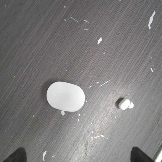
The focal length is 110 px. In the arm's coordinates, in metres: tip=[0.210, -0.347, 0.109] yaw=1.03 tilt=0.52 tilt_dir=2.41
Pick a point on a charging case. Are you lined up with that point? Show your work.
Charging case: at (65, 96)
Going straight down, the gripper lands at: (70, 125)
Offset right in the picture ≈ -0.009 m
Offset up in the picture ≈ 0.047 m
Picture right, in the arm's axes = (cos(yaw), sin(yaw)) = (cos(1.03), sin(1.03)) = (0.515, 0.857)
Picture up, in the arm's axes = (-sin(yaw), cos(yaw)) = (-0.857, 0.515)
Move = offset right * picture right + offset up * picture up = -0.009 * (0.515, 0.857) + 0.047 * (-0.857, 0.515) = (-0.045, 0.016) m
New position = tip + move = (0.210, -0.347) + (-0.045, 0.016) = (0.165, -0.331) m
Distance to move = sqrt((-0.045)^2 + 0.016^2) = 0.048 m
Lined up (within 0.02 m)? 0.048 >= 0.02, so no
